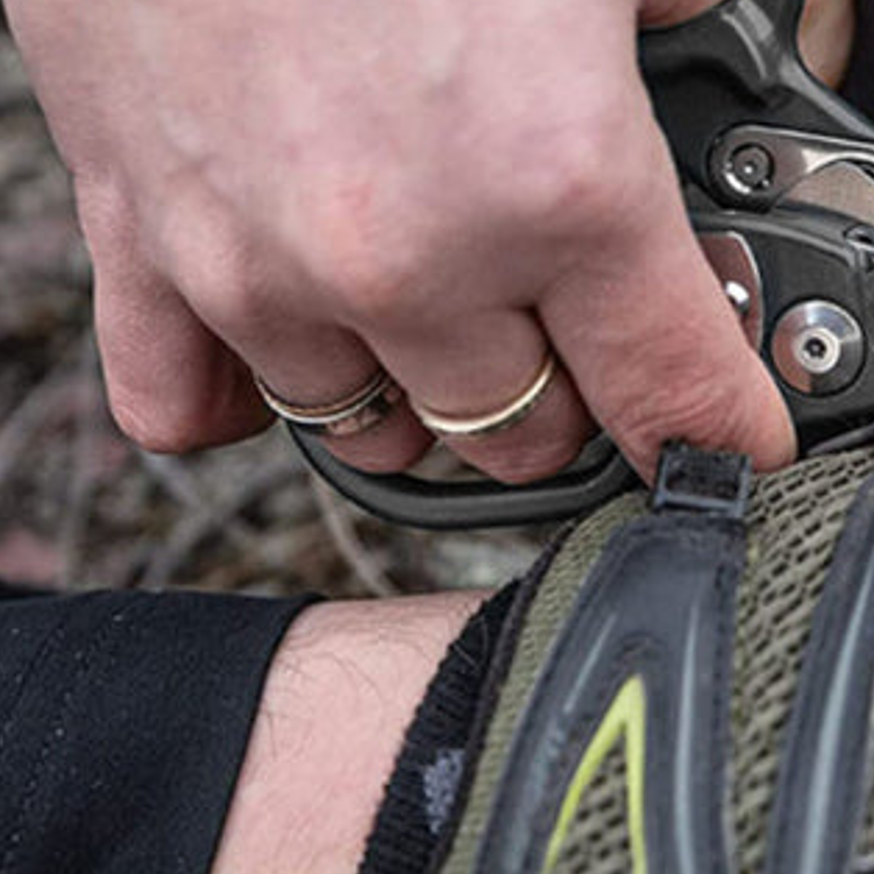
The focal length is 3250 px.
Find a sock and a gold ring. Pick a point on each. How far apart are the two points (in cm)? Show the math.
Sock: pixel (418, 800), depth ≈ 45.4 cm
Gold ring: pixel (499, 413), depth ≈ 43.8 cm
Gap across the image ≈ 5.7 cm
Depth gap = 45.4 - 43.8 = 1.6 cm
Total distance = sqrt(gap across the image^2 + depth gap^2) = sqrt(5.7^2 + 1.6^2) = 5.9 cm
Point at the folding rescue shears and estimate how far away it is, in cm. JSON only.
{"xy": [850, 207], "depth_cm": 48.6}
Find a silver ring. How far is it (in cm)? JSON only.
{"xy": [340, 410], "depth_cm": 44.9}
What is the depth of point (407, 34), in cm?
40.2
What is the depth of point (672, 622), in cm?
43.9
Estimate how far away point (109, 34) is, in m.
0.415
